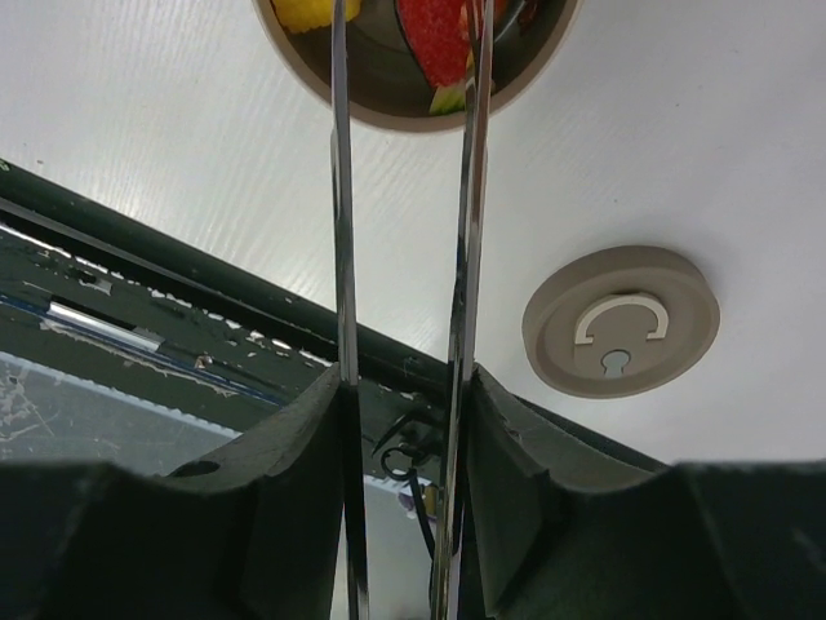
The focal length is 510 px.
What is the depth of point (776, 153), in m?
0.249
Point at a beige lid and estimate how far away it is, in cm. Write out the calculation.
Pixel: (626, 317)
Edge pixels: (526, 353), (710, 291)
Size in pixels = sqrt((710 - 526)**2 + (353 - 291)**2) = 194 px
Actual size ~ 11.2 cm
Depth = focal length * actual size / size in pixels = 510 * 11.2 / 194 = 29.4 cm
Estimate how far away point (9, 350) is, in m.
0.348
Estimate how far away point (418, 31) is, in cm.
19.2
